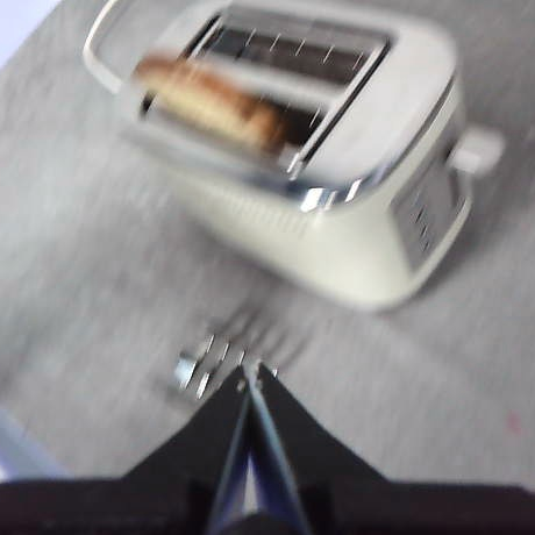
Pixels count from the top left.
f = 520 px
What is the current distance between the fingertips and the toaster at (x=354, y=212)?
0.205 metres
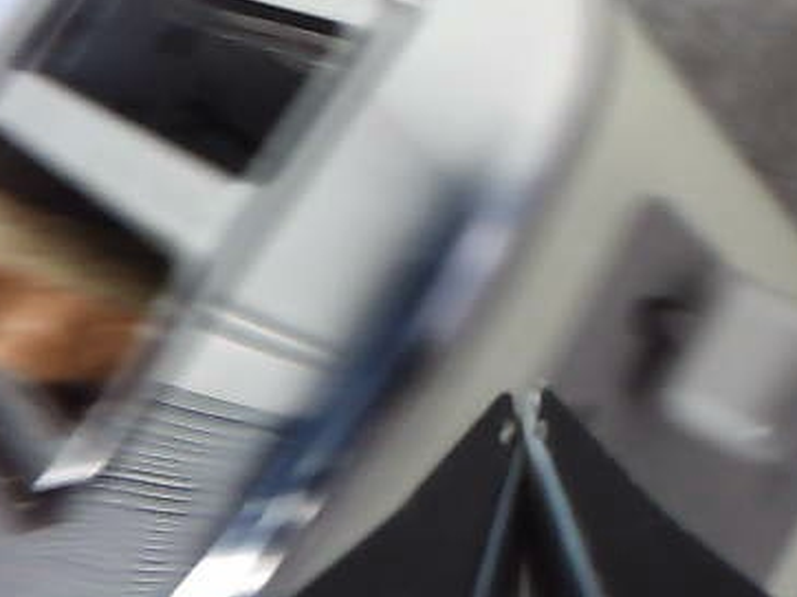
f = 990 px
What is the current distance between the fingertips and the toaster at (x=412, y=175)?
0.052 metres
